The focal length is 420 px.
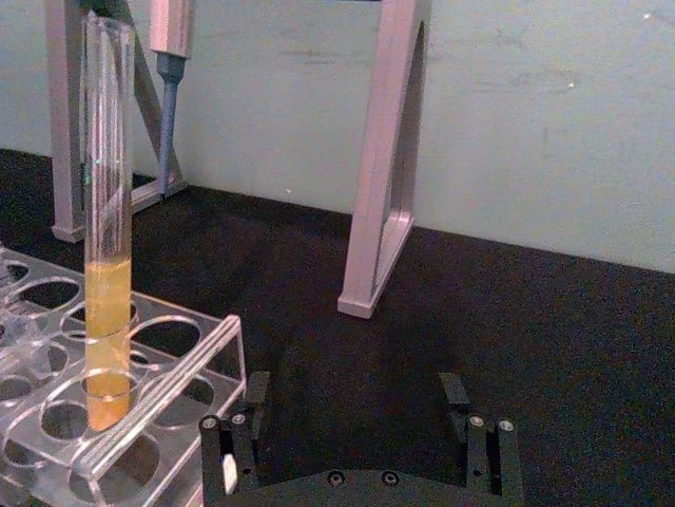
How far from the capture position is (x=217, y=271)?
1.145 ft

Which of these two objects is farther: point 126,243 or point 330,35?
point 330,35

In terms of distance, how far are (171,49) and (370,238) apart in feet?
0.61

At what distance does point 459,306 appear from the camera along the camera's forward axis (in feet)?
1.05

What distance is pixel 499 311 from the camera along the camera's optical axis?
12.57 inches

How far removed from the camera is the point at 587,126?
356 mm

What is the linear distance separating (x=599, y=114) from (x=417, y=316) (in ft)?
0.78

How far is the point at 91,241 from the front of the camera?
177 mm

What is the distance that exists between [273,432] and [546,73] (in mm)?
352

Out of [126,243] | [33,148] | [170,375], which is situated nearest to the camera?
[170,375]

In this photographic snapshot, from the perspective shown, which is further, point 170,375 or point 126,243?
point 126,243

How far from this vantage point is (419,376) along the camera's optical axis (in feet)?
0.84

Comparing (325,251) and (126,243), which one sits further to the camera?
(325,251)

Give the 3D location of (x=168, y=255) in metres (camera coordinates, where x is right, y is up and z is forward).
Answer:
(-0.149, -0.001, 0.370)

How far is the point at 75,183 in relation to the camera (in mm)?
368

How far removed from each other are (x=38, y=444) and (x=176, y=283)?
8.30 inches

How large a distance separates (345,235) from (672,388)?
0.908 ft

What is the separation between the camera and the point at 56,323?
18.0 cm

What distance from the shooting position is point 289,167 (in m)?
0.47

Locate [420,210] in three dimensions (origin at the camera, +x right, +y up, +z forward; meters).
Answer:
(0.090, 0.046, 0.439)

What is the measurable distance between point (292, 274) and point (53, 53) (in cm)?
26.6

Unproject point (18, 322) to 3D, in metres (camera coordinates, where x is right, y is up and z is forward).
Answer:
(-0.139, -0.030, 0.180)

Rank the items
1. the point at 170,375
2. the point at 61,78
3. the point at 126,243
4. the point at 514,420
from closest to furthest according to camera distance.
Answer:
1. the point at 170,375
2. the point at 126,243
3. the point at 514,420
4. the point at 61,78
